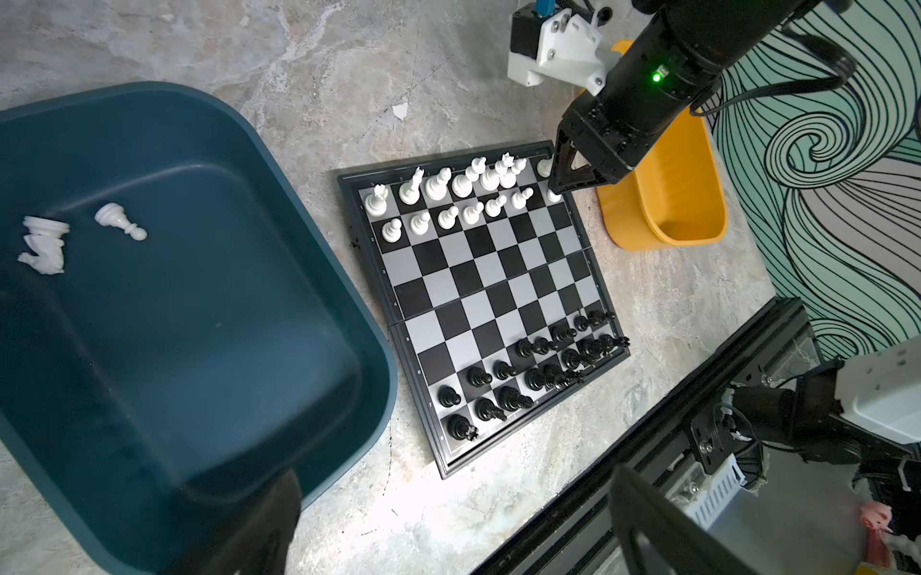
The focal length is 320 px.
If a marble started at the white pawn at <110, 216> and rolled straight toward the left edge of the photo, would it cross the photo's centre line?

no

Which side, right or left, should the arm veer to avoid clipping the white pawn at <110, 216>?

right

